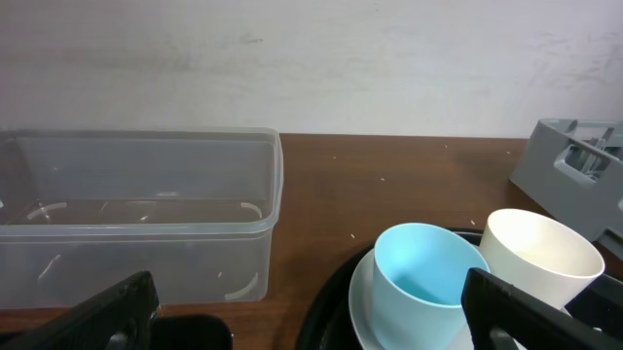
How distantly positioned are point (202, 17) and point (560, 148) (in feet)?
1.87

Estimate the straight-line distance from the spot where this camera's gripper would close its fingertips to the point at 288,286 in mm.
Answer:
221

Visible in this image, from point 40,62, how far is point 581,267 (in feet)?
2.53

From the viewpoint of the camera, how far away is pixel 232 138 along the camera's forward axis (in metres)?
0.38

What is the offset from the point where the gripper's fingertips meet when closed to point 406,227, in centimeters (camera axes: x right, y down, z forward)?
(7.3, 0.6, 14.8)

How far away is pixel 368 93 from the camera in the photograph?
0.60 m

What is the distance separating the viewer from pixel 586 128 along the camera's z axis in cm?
49.7

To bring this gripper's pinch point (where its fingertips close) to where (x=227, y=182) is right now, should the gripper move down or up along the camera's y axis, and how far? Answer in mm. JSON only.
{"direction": "up", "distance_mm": 25}

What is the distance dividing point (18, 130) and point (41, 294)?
206 millimetres

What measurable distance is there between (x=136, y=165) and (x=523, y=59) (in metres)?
0.68

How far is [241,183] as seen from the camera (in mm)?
405

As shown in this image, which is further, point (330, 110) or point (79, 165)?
point (330, 110)

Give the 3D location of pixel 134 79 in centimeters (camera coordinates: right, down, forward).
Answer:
(-31.4, -17.1, 55.6)

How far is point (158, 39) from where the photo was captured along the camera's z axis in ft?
1.73

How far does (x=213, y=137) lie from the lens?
1.229ft

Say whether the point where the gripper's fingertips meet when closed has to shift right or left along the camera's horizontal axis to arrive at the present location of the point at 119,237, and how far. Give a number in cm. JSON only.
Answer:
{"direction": "left", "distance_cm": 13.3}

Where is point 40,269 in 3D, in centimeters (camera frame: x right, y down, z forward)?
(-19.8, 6.9, 22.8)

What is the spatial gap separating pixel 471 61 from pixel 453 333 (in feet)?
1.75

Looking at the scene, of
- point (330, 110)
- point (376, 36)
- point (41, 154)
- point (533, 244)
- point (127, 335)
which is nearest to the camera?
point (127, 335)

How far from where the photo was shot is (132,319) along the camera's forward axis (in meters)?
0.08

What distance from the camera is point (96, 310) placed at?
2.74 inches

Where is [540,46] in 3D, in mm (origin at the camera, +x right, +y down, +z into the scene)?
(425, -241, 581)

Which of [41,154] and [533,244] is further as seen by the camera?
[41,154]

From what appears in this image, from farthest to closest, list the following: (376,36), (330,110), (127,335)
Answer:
1. (330,110)
2. (376,36)
3. (127,335)

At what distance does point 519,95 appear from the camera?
0.63 m

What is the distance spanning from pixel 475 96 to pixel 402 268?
494mm
